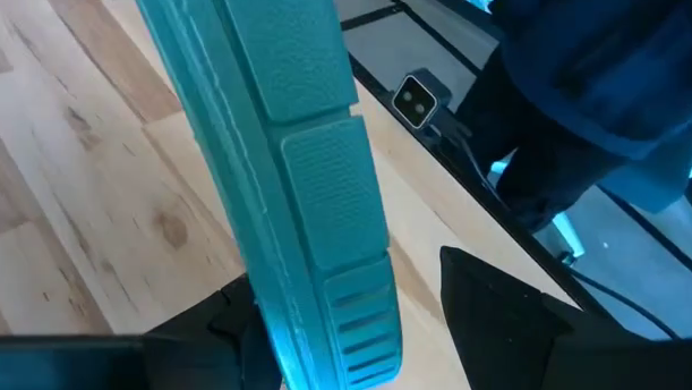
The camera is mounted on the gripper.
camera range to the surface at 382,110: 40.1 centimetres
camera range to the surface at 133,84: 33.2 centimetres
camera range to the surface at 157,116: 32.2 centimetres
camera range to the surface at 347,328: 7.0 centimetres
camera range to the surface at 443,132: 37.2 centimetres
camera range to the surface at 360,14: 179.4 centimetres
